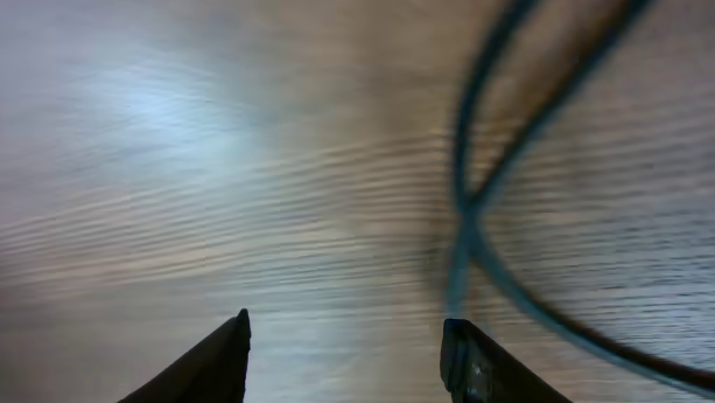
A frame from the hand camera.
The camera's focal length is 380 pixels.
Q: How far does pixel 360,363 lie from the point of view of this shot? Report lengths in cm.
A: 15.1 centimetres
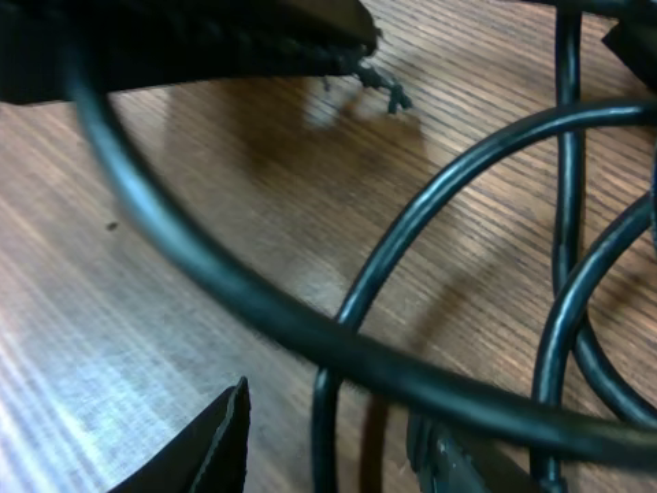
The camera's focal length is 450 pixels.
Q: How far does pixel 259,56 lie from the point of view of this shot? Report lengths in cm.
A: 9.4 centimetres
